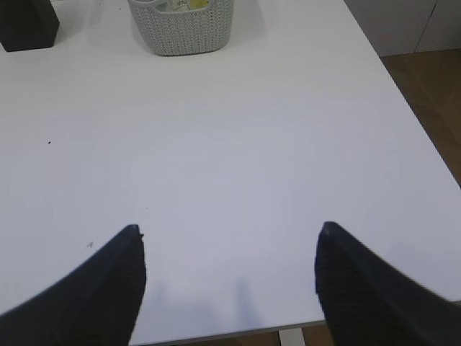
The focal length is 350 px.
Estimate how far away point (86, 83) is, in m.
0.495
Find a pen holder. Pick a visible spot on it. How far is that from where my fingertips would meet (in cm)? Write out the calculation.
Where the fingertips would meet: at (228, 233), depth ≈ 12.1 cm
Pen holder: at (194, 32), depth ≈ 49.9 cm
Forward = object depth − fingertip depth = 49.9 − 12.1 = 37.8 cm
Right of the fingertips ≈ -5.1 cm
Down from the fingertips ≈ -20.5 cm
Distance = √(forward² + right² + down²) = √(37.8² + (-5.1)² + (-20.5)²) = 43.3 cm
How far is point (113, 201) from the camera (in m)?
0.375
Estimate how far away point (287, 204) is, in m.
0.367
